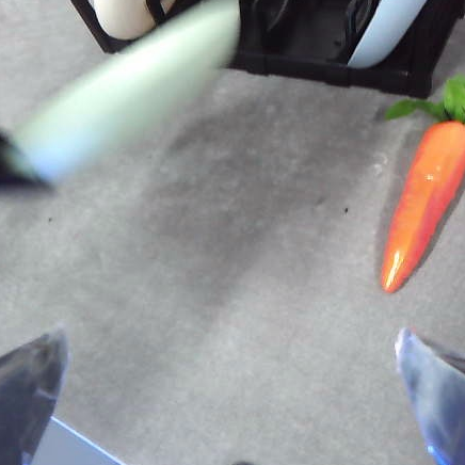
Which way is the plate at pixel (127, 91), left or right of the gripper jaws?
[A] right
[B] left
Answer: B
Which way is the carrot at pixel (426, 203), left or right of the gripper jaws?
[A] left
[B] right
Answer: B
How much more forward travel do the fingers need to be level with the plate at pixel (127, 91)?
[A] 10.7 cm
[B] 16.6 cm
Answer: A
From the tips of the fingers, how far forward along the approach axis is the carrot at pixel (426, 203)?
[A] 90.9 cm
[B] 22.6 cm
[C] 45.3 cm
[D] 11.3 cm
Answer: B
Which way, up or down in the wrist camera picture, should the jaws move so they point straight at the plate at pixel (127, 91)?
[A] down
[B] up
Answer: B
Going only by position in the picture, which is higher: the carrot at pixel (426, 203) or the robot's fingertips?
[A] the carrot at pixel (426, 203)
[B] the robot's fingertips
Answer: A
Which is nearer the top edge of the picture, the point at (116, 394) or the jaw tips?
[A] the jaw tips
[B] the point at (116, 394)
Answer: A
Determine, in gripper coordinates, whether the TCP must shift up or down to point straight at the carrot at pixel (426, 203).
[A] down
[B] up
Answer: A
